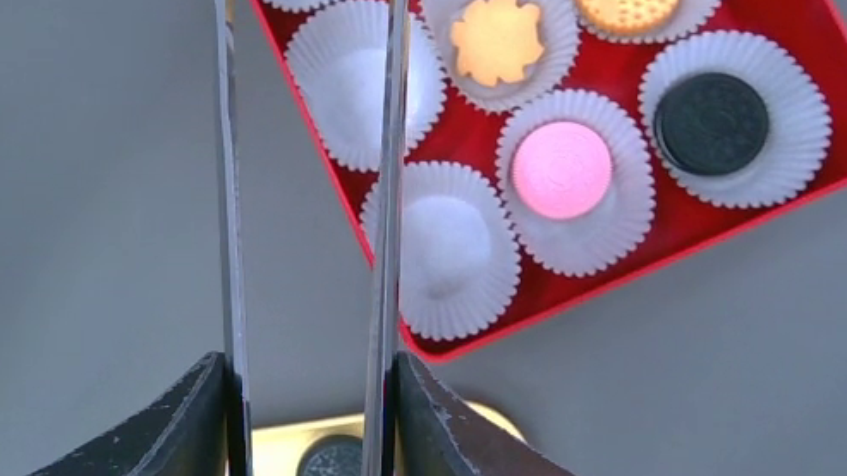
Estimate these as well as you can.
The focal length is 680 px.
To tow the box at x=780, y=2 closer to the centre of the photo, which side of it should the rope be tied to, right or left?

left

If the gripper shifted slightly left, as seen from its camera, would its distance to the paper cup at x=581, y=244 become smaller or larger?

larger

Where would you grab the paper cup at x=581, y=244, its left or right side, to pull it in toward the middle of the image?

left

